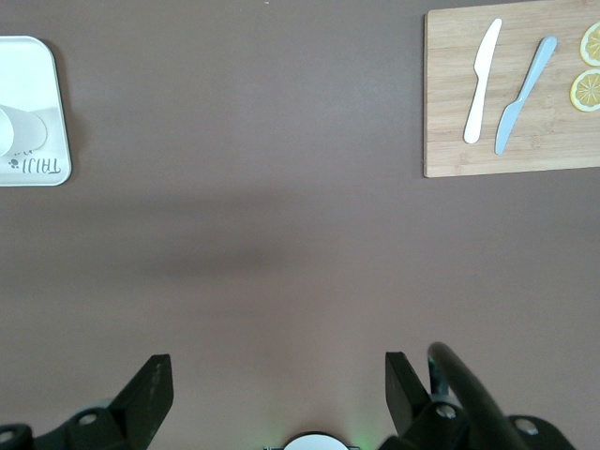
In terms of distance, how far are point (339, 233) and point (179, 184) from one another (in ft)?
0.895

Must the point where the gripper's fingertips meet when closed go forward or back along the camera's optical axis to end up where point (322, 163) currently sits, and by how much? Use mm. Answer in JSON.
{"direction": "forward", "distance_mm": 411}

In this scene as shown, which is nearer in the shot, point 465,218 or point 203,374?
point 465,218

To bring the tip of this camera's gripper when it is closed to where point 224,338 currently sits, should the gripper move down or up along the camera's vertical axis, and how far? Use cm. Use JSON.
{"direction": "down", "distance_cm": 14.1}

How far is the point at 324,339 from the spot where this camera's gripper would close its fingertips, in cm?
50.4

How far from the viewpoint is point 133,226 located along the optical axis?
601mm

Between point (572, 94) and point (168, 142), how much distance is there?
619 millimetres

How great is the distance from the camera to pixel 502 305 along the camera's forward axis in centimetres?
62.5

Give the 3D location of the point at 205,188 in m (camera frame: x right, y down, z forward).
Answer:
(-0.156, -0.061, 0.586)

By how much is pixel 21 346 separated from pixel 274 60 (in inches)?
26.50

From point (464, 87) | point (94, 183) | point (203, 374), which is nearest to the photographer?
point (464, 87)

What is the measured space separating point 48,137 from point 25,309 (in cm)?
31.1

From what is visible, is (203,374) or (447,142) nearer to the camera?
(447,142)

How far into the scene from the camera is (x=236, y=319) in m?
0.637

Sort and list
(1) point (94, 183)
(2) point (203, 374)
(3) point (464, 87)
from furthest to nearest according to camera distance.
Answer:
(2) point (203, 374) → (1) point (94, 183) → (3) point (464, 87)

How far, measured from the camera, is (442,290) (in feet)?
2.035

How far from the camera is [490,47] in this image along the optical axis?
1.715ft

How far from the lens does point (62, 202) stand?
1.949ft

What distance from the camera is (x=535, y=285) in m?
0.616

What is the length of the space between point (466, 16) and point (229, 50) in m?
0.347

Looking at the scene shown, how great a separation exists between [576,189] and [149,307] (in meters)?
0.738

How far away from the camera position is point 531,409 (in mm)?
673

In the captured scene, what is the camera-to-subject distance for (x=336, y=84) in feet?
1.796

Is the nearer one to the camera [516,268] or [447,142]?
[447,142]

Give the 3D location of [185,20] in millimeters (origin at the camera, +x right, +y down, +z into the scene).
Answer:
(-172, -304, 529)

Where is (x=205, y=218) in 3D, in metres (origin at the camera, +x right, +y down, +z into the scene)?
(-0.158, -0.013, 0.597)

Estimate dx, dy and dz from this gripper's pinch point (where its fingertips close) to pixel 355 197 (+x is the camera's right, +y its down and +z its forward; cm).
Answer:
(9.7, -10.7, 42.2)
